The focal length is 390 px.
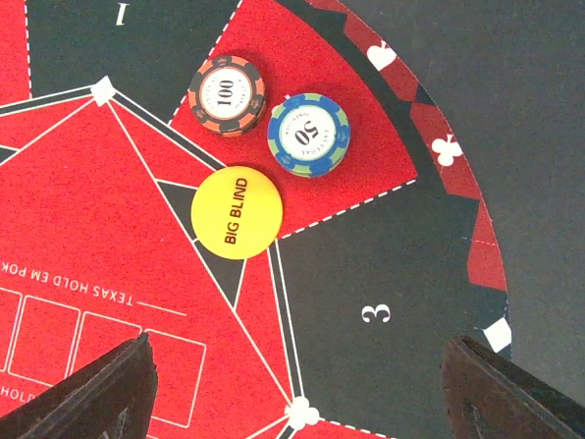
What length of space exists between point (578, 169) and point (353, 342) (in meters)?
0.14

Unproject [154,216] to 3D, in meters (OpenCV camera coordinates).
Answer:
(-0.075, -0.002, 0.207)

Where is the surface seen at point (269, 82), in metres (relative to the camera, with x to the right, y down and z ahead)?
(-0.012, -0.073, 0.205)

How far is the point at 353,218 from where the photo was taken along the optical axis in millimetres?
196

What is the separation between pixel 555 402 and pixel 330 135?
146 millimetres

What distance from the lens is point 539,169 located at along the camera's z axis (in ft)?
0.62

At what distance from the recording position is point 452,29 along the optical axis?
0.20 m

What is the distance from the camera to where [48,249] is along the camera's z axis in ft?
0.70

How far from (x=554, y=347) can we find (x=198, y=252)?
18.2cm

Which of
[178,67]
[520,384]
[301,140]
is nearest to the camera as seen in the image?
[520,384]

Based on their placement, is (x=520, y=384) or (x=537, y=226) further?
(x=537, y=226)

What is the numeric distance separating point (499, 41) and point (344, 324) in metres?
0.16

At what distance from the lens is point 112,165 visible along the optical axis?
211 mm

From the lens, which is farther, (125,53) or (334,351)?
(125,53)

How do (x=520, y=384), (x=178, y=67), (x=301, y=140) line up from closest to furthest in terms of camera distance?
(x=520, y=384)
(x=301, y=140)
(x=178, y=67)

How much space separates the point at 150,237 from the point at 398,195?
5.22 inches

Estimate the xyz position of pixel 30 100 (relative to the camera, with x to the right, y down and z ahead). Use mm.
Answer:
(-152, -69, 219)

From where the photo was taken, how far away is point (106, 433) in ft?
0.25

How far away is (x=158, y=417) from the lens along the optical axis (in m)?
0.20

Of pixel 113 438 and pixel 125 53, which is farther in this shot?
pixel 125 53

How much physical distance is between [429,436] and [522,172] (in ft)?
0.45

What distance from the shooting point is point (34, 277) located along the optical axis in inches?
8.37

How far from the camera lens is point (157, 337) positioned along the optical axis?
0.666ft
